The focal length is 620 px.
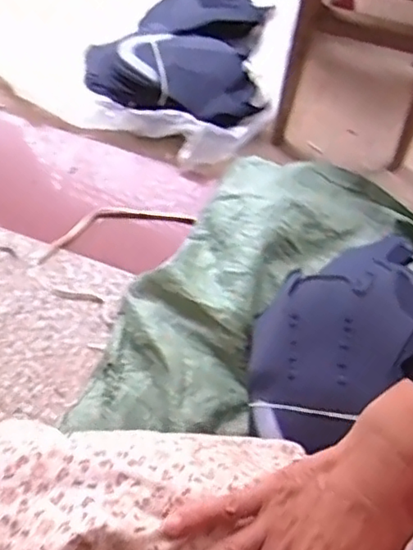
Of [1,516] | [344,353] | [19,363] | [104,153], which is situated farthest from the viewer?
[104,153]

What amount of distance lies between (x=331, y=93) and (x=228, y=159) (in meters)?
0.34

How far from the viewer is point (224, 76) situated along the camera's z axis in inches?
43.54

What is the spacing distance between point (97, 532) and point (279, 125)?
85.3 centimetres

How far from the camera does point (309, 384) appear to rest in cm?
70.0

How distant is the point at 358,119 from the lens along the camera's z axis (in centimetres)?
121.1

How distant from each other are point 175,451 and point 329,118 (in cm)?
91.5

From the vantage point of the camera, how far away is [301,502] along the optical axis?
385 millimetres

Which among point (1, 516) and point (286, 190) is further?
point (286, 190)

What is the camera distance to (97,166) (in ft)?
3.54

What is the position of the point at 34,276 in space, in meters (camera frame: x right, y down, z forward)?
(-0.263, 0.001, 0.973)

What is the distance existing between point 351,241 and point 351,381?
14.11 inches

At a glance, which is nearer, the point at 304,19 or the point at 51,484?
the point at 51,484

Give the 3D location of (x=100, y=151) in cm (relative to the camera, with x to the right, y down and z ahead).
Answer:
(-18.5, -21.8, 109.0)

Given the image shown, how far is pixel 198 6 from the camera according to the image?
1.32 metres

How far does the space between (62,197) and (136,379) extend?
0.38m

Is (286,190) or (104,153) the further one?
(104,153)

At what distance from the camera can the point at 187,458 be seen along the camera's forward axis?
0.45 meters

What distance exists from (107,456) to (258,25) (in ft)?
3.62

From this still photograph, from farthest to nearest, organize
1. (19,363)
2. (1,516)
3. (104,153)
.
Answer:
(104,153)
(19,363)
(1,516)

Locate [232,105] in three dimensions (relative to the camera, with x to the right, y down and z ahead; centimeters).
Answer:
(4.7, -30.5, 110.1)

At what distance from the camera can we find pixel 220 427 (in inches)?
33.02

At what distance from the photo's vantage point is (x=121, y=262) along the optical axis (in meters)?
1.05
